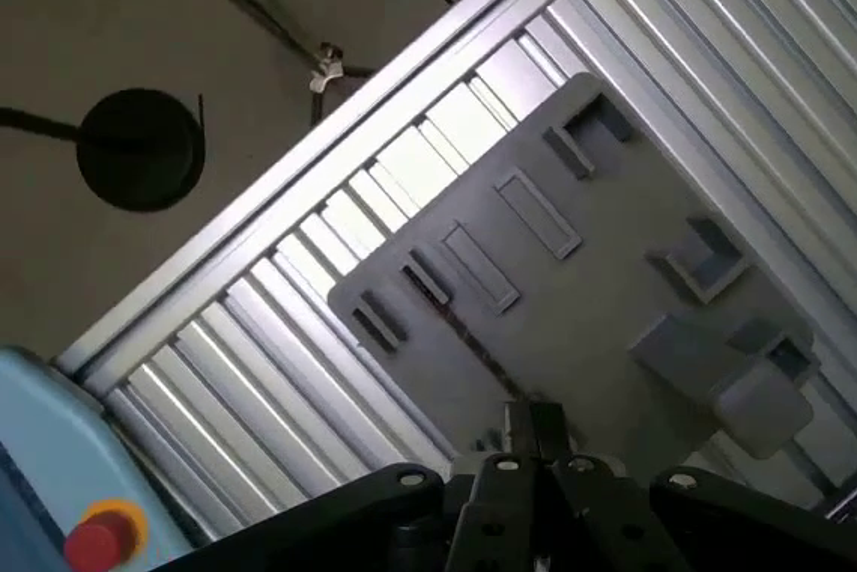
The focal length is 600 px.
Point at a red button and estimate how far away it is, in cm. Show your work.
Location: (101, 542)
Edge pixels: (88, 518), (113, 568)
Span in pixels = √((113 - 88)² + (568 - 518)²) = 56 px
Actual span ≈ 2.9 cm
Depth = focal length × actual span / span in pixels = 600 × 2.9 / 56 = 31.1 cm
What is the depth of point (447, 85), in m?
0.35
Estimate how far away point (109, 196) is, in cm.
108.5
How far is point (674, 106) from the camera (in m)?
0.36
